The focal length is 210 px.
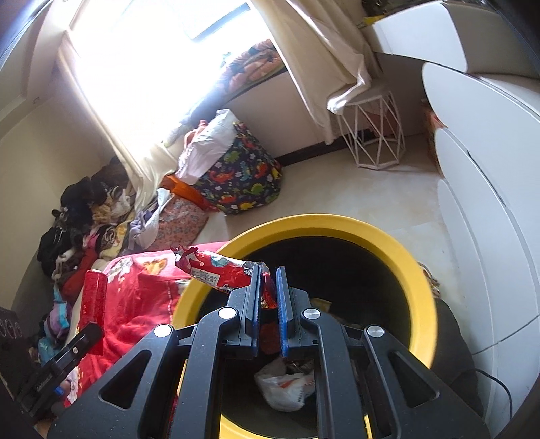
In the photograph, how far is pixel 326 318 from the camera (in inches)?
2.91

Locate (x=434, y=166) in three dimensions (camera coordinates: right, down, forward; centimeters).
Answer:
(84.4, -28.0, 77.6)

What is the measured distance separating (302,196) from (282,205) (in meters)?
0.128

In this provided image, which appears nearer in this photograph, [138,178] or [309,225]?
[309,225]

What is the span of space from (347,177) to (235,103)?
86.7 cm

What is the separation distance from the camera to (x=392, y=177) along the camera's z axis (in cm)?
90.0

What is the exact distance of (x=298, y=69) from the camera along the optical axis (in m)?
0.841

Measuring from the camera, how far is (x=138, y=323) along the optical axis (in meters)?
0.322

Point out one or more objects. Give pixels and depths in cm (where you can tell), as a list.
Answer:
- yellow-rimmed trash bin (338,225): 23.1 cm
- dinosaur-print fabric basket (243,176): 116.0 cm
- crumpled white plastic bag (287,385): 20.9 cm
- white wire-frame stool (375,128)
- shiny red snack wrapper (216,270): 14.1 cm

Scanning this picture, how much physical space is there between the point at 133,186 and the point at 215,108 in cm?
104.3

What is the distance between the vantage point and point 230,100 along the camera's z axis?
3.954 ft

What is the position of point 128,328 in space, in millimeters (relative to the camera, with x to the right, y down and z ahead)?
(-294, 224, 317)

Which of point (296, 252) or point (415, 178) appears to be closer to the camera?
point (296, 252)

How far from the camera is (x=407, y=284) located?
0.501 ft

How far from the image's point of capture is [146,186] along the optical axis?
60.82 inches

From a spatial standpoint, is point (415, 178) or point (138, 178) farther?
point (138, 178)

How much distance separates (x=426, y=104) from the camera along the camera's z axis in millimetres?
661

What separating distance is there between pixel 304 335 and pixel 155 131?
1967 millimetres
